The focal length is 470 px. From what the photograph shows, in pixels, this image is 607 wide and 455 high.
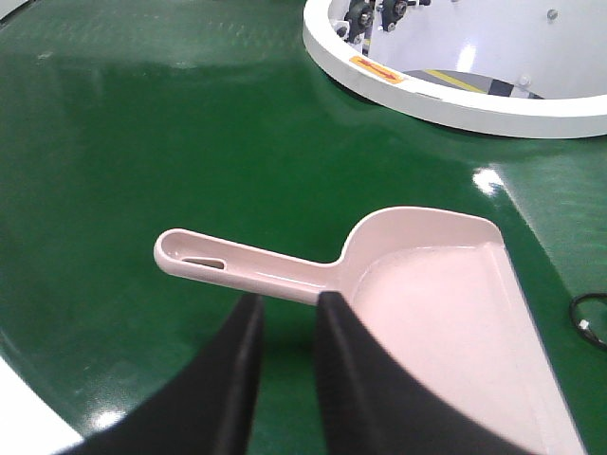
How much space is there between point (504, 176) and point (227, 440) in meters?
0.516

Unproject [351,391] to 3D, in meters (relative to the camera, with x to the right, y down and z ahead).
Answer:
(0.010, 0.030, 0.077)

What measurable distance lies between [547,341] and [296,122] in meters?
0.357

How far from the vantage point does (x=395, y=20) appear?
3.219 feet

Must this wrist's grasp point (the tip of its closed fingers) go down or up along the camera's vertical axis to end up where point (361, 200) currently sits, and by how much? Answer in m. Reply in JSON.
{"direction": "up", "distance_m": 0.036}

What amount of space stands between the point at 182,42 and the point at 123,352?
0.540 metres

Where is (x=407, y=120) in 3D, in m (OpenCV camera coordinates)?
(0.147, -0.107, 0.589)

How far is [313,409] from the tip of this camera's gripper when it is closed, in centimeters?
22.8

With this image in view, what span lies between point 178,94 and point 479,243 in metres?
0.415

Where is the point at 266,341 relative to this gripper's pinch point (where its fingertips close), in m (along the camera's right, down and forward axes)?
(-0.018, 0.072, 0.235)

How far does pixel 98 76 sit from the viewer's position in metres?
0.648

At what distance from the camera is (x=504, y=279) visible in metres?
0.401

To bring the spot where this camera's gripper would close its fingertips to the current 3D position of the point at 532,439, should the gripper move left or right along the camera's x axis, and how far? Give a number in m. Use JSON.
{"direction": "right", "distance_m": 0.157}

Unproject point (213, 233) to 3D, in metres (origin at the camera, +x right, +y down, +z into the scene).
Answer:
(-0.071, 0.025, 0.436)

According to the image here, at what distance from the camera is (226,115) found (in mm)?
588

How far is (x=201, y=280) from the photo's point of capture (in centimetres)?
29.7

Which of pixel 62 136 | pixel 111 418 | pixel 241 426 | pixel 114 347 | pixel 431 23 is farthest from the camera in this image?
pixel 431 23

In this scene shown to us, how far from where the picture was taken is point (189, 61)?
2.270 ft

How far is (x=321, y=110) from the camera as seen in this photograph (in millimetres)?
604

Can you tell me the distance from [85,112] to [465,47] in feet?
2.698

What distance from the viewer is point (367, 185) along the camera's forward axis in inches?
19.57

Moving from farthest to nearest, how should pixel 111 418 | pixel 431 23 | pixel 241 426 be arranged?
pixel 431 23 > pixel 111 418 > pixel 241 426

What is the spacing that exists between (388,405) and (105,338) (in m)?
0.327

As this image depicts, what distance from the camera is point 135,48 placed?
0.717m

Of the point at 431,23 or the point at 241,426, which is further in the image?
the point at 431,23

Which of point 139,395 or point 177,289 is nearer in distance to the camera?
point 139,395

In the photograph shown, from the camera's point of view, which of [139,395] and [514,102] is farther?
[514,102]
